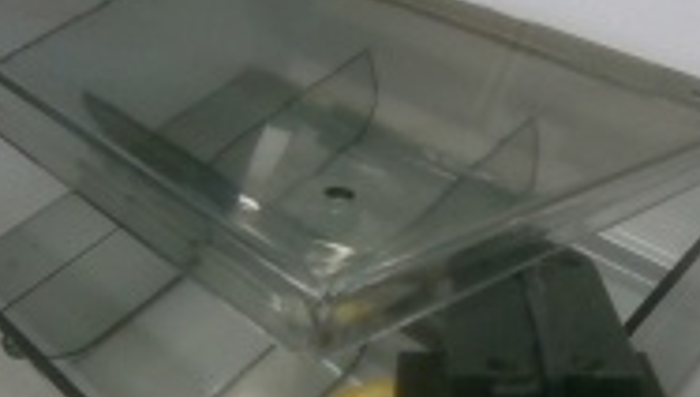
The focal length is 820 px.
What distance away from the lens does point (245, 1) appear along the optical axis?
240 millimetres

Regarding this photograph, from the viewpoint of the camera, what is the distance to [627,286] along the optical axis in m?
0.18

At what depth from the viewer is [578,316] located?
8.5 centimetres

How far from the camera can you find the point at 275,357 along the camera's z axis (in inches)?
7.65

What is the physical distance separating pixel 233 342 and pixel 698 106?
0.12 meters

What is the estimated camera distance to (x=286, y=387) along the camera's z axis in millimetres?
187

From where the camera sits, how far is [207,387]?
192 millimetres

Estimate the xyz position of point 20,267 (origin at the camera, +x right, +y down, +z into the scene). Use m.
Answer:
(-0.090, 0.020, 0.235)

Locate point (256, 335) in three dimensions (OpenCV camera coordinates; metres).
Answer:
(-0.022, 0.034, 0.200)

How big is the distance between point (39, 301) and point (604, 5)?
20.3cm

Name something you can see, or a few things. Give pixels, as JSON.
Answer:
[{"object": "lid", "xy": [305, 84]}]

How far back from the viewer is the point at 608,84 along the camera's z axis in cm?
17.7

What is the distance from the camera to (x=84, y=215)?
24.7cm
